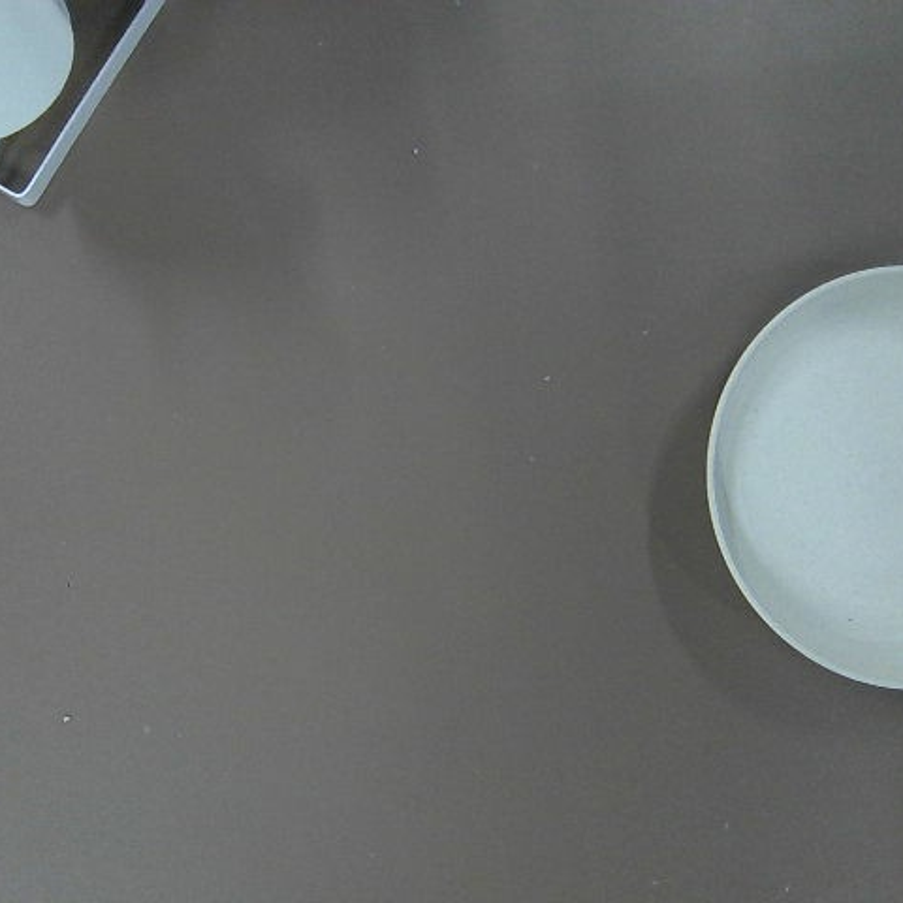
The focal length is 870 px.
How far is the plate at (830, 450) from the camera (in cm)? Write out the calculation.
Real size ≈ 18.1 cm
Edge pixels: (830, 283), (830, 668)
Apparent size = 668 − 283 = 385 px
Depth = focal length × real size / apparent size = 870 × 18.1 / 385 = 40.9 cm
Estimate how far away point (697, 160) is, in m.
0.43
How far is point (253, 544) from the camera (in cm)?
41.5
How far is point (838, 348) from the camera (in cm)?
43.1
